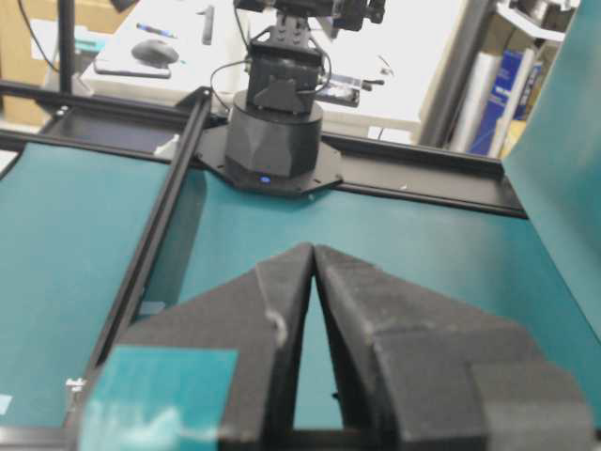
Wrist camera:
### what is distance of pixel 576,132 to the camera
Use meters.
It's 0.78 m away.

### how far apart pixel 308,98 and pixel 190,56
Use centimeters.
Best guess: 54 cm.

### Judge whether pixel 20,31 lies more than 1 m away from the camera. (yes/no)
Yes

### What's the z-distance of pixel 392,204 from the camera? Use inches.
About 33 in from the camera.

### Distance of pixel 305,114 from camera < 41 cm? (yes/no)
No

